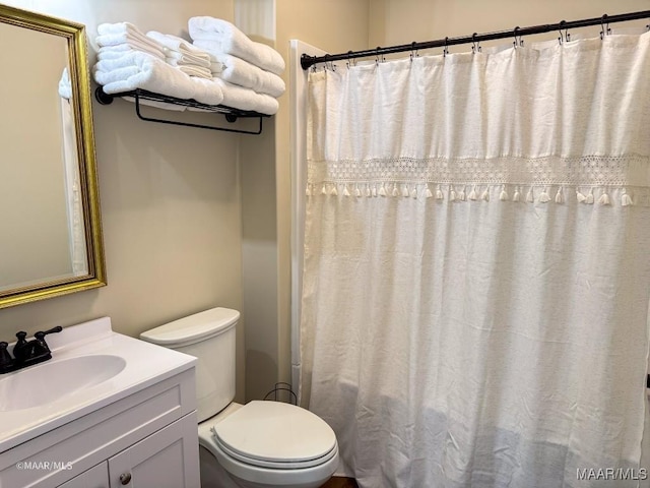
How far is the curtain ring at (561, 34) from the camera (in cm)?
147.1
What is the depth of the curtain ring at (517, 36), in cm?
154.4
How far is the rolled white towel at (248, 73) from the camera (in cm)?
158.9
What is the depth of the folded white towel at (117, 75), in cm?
136.4
